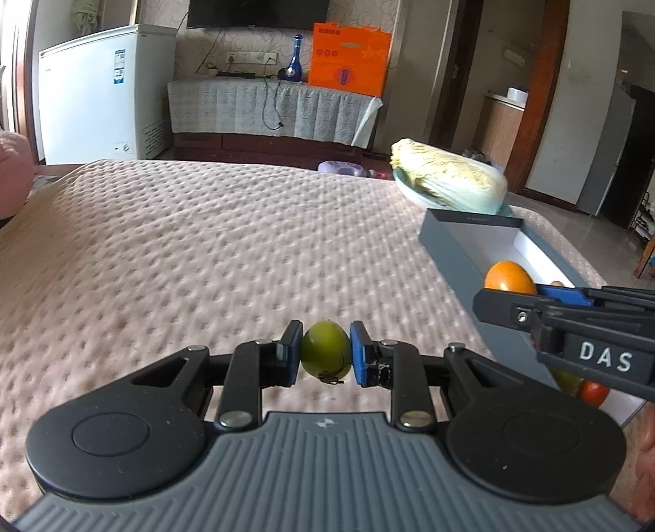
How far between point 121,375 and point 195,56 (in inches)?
87.55

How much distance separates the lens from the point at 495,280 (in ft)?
0.52

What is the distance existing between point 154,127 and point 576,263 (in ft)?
6.66

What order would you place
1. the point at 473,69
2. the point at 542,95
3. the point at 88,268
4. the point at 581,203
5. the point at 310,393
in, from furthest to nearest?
the point at 473,69
the point at 581,203
the point at 542,95
the point at 88,268
the point at 310,393

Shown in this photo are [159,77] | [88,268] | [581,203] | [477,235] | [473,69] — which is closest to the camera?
[88,268]

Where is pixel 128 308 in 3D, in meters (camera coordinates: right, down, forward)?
(-0.160, 0.042, 0.207)

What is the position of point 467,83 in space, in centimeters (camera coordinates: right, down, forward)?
(159.8, -195.5, 278.1)

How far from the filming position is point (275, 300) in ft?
0.81

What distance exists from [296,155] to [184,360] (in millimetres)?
1731

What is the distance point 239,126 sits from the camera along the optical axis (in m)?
1.60

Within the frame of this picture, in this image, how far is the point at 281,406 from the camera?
6.71 inches

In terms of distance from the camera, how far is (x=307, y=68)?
5.535 ft

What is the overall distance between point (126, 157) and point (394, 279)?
5.798 feet

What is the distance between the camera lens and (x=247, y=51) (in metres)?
1.67

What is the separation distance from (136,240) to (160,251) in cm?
3.9

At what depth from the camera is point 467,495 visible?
0.04m

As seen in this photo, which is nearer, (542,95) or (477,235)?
(477,235)

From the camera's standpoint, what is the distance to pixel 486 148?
2931 mm

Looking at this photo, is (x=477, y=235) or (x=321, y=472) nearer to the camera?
(x=321, y=472)

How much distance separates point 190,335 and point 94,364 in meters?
0.08

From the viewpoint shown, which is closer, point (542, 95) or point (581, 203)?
point (542, 95)

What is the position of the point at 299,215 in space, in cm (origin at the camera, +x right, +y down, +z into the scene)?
(-3.2, -5.0, 36.6)

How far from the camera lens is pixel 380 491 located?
0.04 metres
